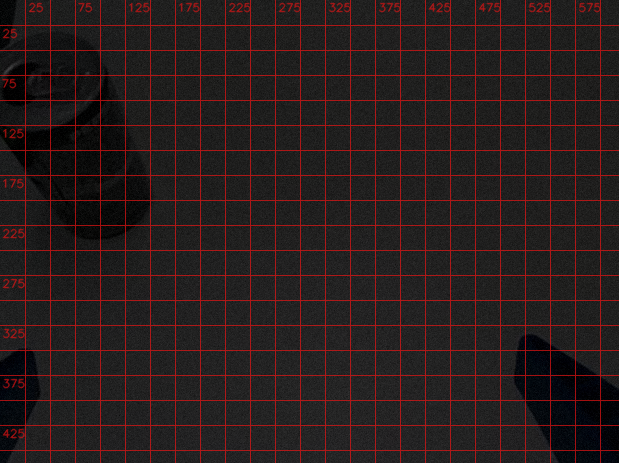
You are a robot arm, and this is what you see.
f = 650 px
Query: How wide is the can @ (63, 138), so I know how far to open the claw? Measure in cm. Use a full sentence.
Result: The can @ (63, 138) is roughly 4.9 cm across.
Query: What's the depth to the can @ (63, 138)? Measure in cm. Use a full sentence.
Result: Measured from the camera, the can @ (63, 138) is 26.0 cm away.
